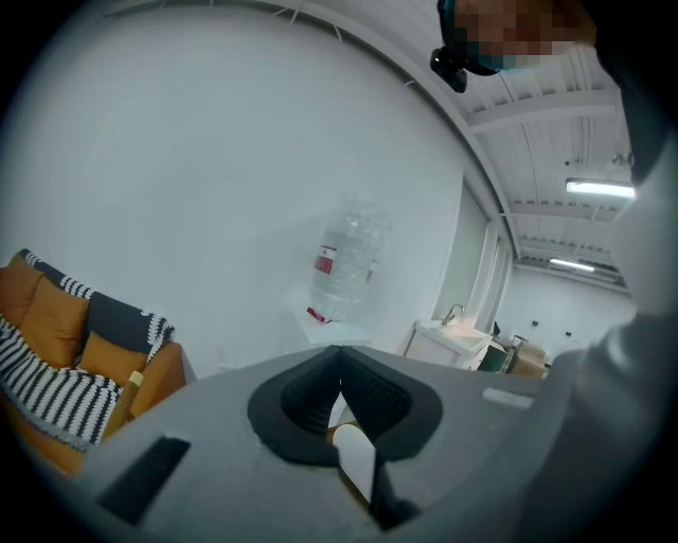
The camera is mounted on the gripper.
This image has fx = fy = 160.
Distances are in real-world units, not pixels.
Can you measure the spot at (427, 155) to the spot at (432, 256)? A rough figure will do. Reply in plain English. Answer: I get 82 cm.
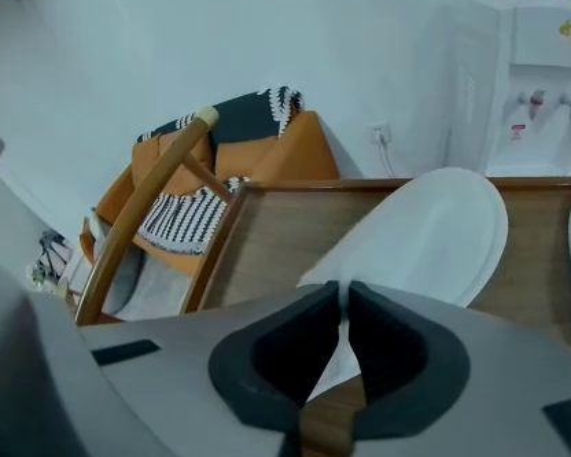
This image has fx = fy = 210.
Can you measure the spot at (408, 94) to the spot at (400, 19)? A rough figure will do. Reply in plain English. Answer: I get 24 cm.
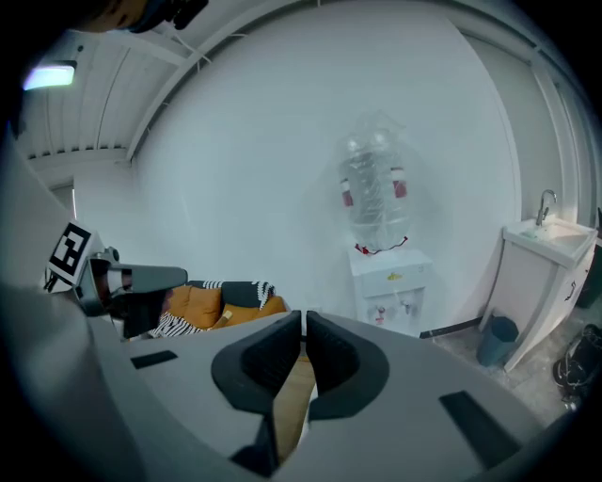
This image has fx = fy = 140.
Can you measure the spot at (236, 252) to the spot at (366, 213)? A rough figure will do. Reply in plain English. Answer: I get 94 cm.
